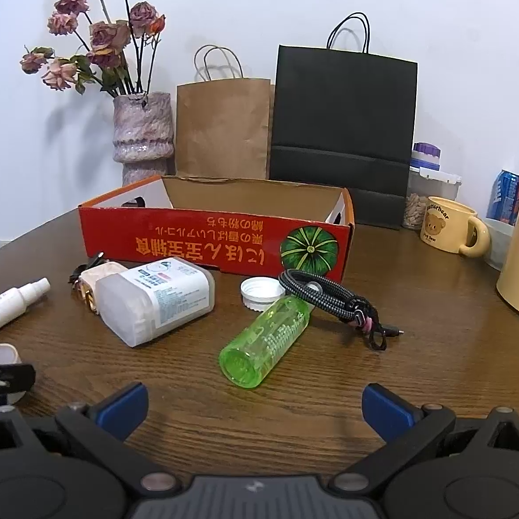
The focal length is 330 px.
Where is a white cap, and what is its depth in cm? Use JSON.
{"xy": [262, 292], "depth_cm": 30.0}
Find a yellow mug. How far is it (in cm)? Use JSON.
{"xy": [450, 226], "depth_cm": 46.5}
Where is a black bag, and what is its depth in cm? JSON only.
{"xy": [344, 140], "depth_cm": 51.3}
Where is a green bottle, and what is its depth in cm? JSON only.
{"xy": [267, 343], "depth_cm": 21.6}
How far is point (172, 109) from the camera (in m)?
0.63
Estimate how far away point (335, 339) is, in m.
0.27
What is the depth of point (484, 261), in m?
0.47
